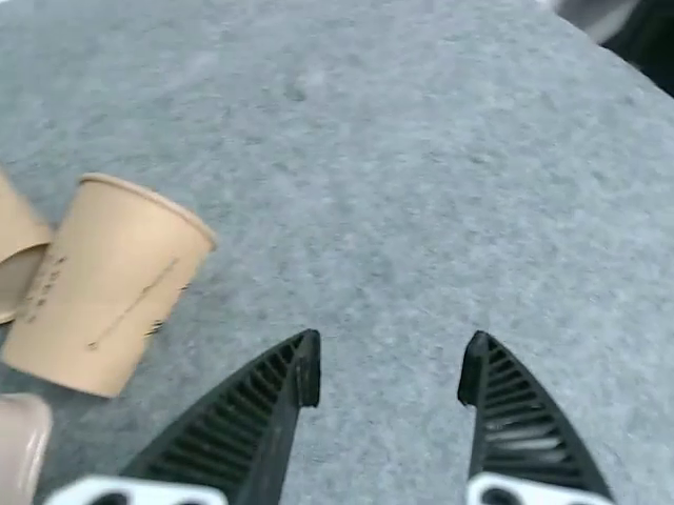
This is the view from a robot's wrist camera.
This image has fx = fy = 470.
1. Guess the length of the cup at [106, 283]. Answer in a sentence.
The longest visible dimension of the cup at [106, 283] is 8.7 cm.
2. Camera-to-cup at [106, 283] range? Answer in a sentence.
The z-distance from the camera to the cup at [106, 283] is 19.7 cm.
